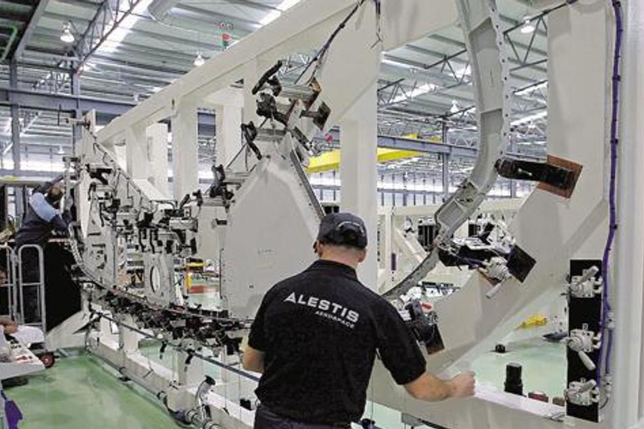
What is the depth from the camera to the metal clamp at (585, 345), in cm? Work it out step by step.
Opposite edges: (585, 325), (585, 368)
Real size parallel to the image plane ≈ 11.5 cm
Size in pixels = 368 − 325 = 43 px
Focal length ≈ 530 px
Depth = focal length × real size ÷ size in pixels = 530 × 11.5 ÷ 43 = 141.7 cm
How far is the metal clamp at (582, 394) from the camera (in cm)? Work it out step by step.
Opposite edges: (564, 392), (599, 392)
Real size parallel to the image plane ≈ 9.3 cm
Size in pixels = 599 − 564 = 35 px
Depth = focal length × real size ÷ size in pixels = 530 × 9.3 ÷ 35 = 140.8 cm
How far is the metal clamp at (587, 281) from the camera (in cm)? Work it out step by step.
Opposite edges: (568, 284), (601, 284)
Real size parallel to the image plane ≈ 8.9 cm
Size in pixels = 601 − 568 = 33 px
Depth = focal length × real size ÷ size in pixels = 530 × 8.9 ÷ 33 = 142.9 cm
